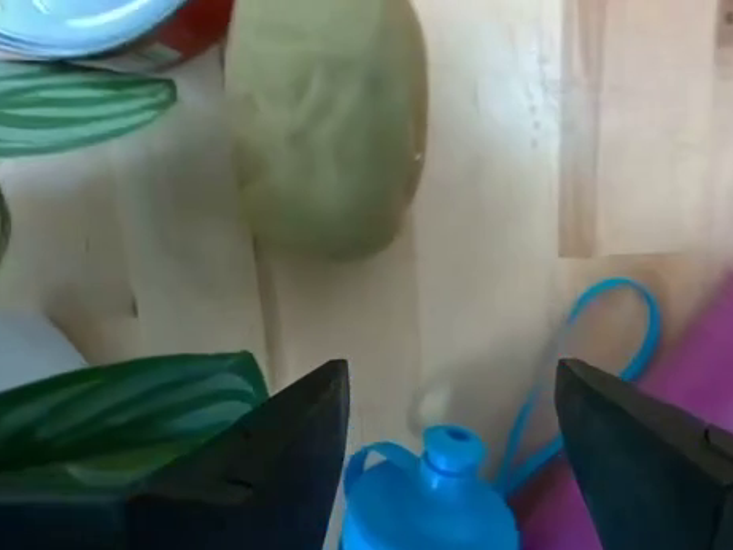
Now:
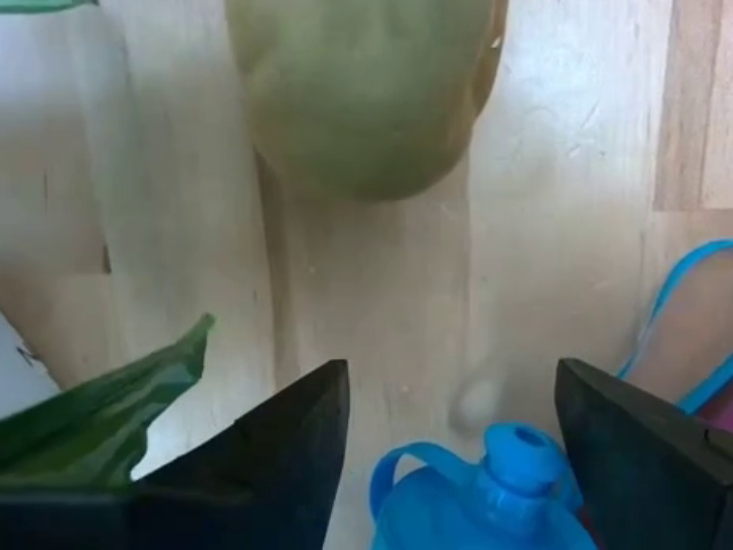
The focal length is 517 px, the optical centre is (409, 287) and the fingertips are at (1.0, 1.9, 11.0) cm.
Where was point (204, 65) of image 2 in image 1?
[209, 162]
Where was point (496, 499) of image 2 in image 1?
[433, 481]
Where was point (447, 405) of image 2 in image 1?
[405, 411]
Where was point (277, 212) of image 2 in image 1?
[267, 267]
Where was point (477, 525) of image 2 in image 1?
[423, 501]
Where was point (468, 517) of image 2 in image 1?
[417, 496]
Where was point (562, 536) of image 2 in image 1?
[484, 508]
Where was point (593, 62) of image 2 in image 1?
[506, 148]
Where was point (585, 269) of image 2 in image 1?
[508, 303]
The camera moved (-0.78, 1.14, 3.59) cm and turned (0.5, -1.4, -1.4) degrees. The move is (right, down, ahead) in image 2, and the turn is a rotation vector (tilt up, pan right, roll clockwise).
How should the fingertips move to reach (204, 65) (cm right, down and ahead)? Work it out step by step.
Match in image 1: (209, 162)
Lens distortion: small
Corrected for the turn = (209, 162) rotated by (-0.5, 1.4, 1.4) degrees = (227, 163)
Shift in y = 163 - 65 = 98 px
Pixels from centre = 163 - 287 = -124 px
Depth = (focal length * move down - pixels from centre * move ahead) / shift = (517 * 1.14 - (-124) * 3.59) / 98 = (589.38 - (-445.16)) / 98 = 1034.54 / 98 = 10.6 cm
Right of the camera = (x - centre x) * depth / focal length = (204 - 409) * 10.6 / 517 = -4.2 cm
Down from the camera = (y - centre y) * depth / focal length = (65 - 287) * 10.6 / 517 = -4.6 cm
From the fingertips = (right, down, depth) - fingertips = (-4.2, -4.6, 10.6) - (1.0, 1.9, 11.0) = (-5.2, -6.5, -0.4) cm
If I closed now, would that point be between the fingertips? no
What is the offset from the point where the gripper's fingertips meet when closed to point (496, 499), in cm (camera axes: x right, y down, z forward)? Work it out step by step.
Match in image 1: (433, 481)
Lens distortion: small
Corrected for the turn = (433, 481) rotated by (-0.5, 1.4, 1.4) degrees = (441, 487)
Shift in x = 441 - 496 = -55 px
Pixels from centre = 441 - 409 = 32 px
Depth = (focal length * move right - pixels from centre * move ahead) / shift = (517 * (-0.78) - 32 * 3.59) / (-55) = (-403.26 - 114.88) / (-55) = -518.14 / (-55) = 9.4 cm
Right of the camera = (x - centre x) * depth / focal length = (496 - 409) * 9.4 / 517 = 1.6 cm
Down from the camera = (y - centre y) * depth / focal length = (499 - 287) * 9.4 / 517 = 3.9 cm
From the fingertips = (right, down, depth) - fingertips = (1.6, 3.9, 9.4) - (1.0, 1.9, 11.0) = (0.6, 2.0, -1.6) cm
If I closed now, would that point be between the fingertips? maybe
